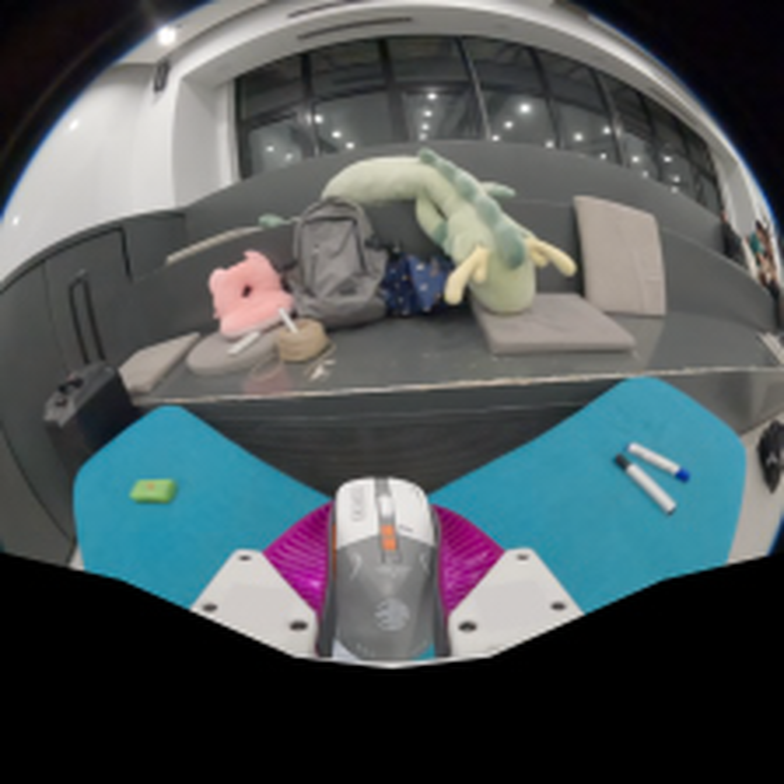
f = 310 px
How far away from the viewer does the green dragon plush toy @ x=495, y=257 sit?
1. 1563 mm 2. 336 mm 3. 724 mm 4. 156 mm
3. 724 mm
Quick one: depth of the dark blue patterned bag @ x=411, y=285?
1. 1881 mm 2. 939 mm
2. 939 mm
